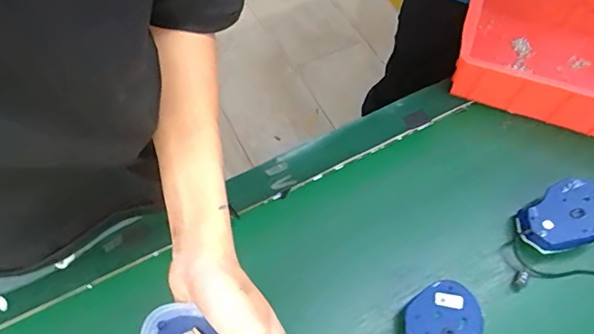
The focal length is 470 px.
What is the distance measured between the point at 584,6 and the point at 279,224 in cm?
52.3

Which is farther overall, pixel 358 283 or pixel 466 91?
pixel 466 91

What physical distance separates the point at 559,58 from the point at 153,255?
62.9cm

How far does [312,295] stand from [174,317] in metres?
0.222

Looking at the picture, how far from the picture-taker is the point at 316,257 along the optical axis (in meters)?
0.566

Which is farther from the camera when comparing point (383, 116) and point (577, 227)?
point (383, 116)

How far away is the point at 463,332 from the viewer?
18.92 inches

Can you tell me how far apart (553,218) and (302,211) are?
29.2cm

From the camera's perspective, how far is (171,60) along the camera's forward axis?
368 mm

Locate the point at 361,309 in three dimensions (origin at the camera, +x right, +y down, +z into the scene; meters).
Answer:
(0.072, 0.161, 0.536)

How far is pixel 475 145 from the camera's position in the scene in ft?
2.121

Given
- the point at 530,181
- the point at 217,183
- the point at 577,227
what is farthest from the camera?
the point at 530,181

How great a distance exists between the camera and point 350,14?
69.48 inches

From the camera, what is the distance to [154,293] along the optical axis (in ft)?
1.789

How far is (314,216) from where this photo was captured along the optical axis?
0.594 m

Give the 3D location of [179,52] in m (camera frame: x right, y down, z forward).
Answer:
(-0.095, -0.092, 0.373)

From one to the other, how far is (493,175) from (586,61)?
0.791 ft

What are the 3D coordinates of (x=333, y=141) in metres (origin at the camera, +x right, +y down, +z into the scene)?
(0.049, -0.035, 0.643)

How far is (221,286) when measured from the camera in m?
0.325

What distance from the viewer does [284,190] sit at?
1.970ft

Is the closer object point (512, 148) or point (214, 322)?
point (214, 322)

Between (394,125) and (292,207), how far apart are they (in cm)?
19.0

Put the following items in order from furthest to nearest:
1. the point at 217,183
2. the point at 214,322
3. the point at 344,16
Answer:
the point at 344,16
the point at 217,183
the point at 214,322
